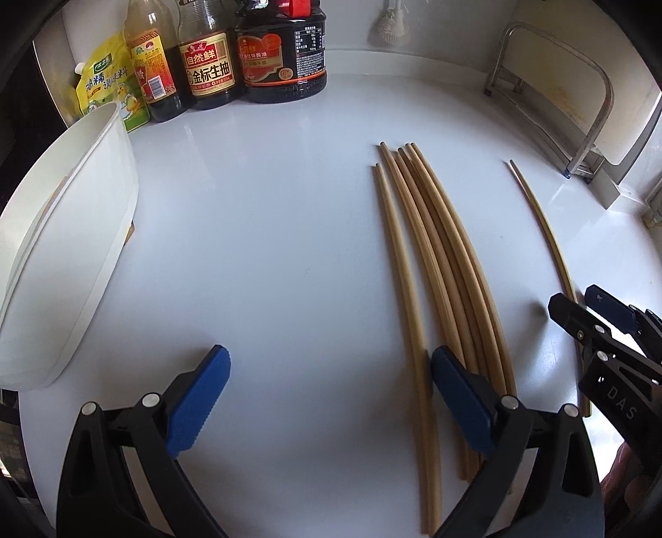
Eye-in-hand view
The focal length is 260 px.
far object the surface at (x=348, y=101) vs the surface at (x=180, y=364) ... the surface at (x=348, y=101)
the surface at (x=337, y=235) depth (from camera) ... 14.6 cm
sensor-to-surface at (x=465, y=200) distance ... 16.3 cm
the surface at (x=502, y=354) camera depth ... 10.8 cm
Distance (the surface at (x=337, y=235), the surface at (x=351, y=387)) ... 8.4 cm
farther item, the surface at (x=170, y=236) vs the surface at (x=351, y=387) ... the surface at (x=170, y=236)
